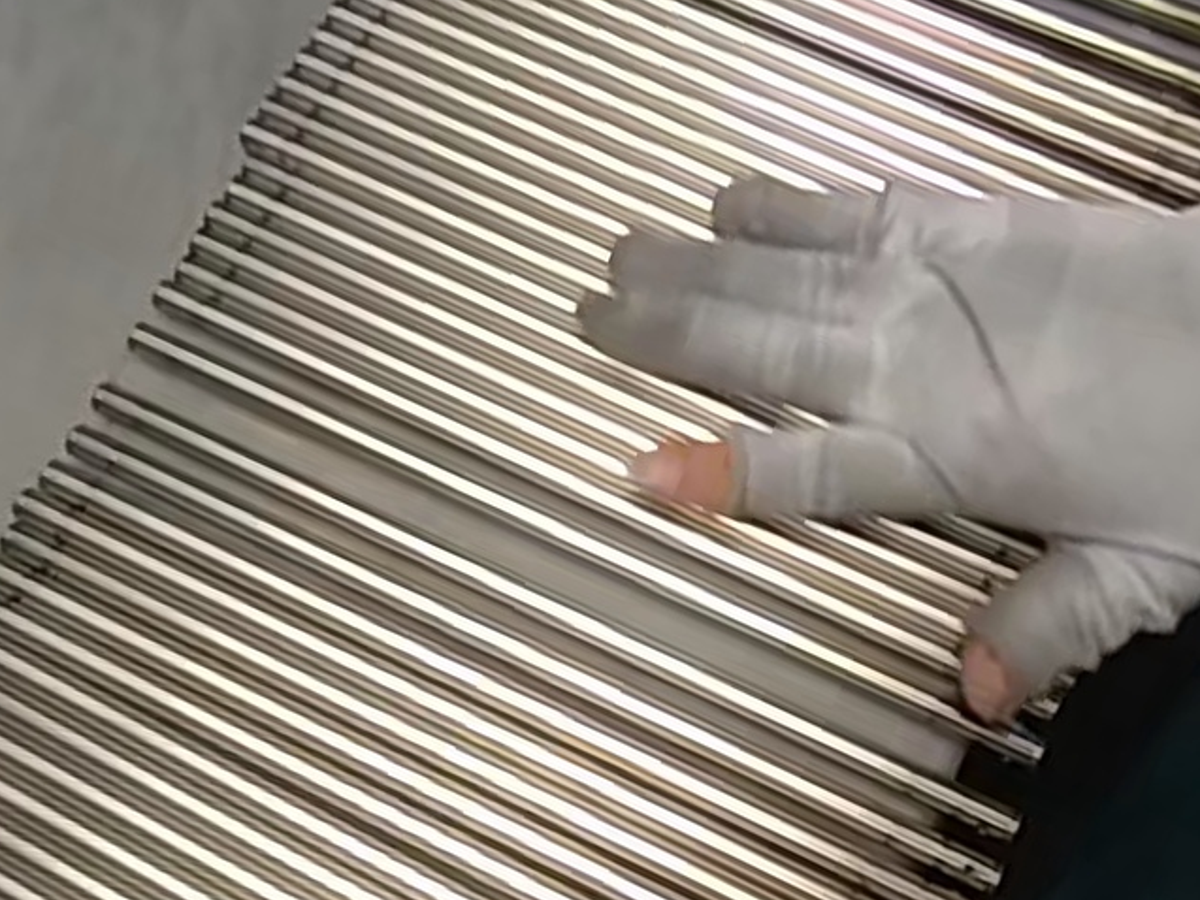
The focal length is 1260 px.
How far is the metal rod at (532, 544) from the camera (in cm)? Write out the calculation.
Edges: (130, 346), (958, 736)
True span ≈ 21.0 cm
Span in the image = √((958 - 130)² + (736 - 346)²) = 915 px
Distance from the camera = focal length · true span / span in the image = 1260 · 21.0 / 915 = 28.9 cm
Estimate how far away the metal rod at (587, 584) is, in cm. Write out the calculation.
Edges: (122, 367), (956, 760)
True span ≈ 20.9 cm
Span in the image = √((956 - 122)² + (760 - 367)²) = 922 px
Distance from the camera = focal length · true span / span in the image = 1260 · 20.9 / 922 = 28.6 cm
